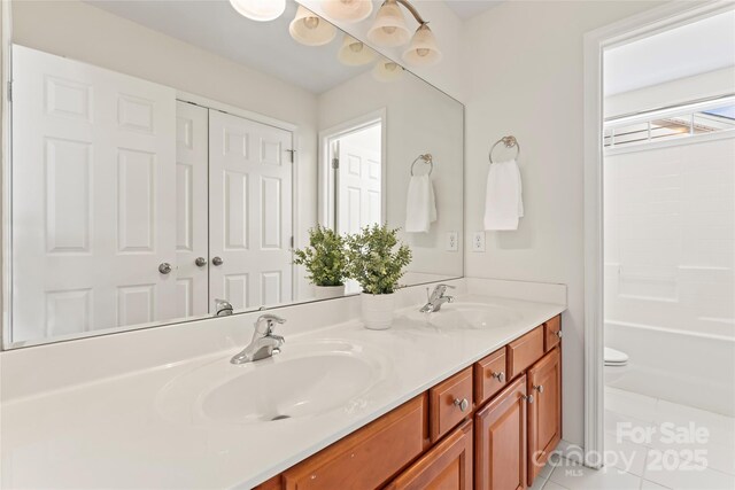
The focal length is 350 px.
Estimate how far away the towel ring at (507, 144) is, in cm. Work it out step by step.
Edges: (488, 153), (520, 146)
True size ≈ 17.2 cm
Size in the image = √((520 − 488)² + (153 − 146)²) = 33 px
Depth = focal length × true size ÷ size in the image = 350 × 17.2 ÷ 33 = 182.4 cm
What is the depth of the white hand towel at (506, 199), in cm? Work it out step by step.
Edges: (503, 161), (503, 230)
True size ≈ 36.5 cm
Size in the image = 230 − 161 = 69 px
Depth = focal length × true size ÷ size in the image = 350 × 36.5 ÷ 69 = 185.1 cm
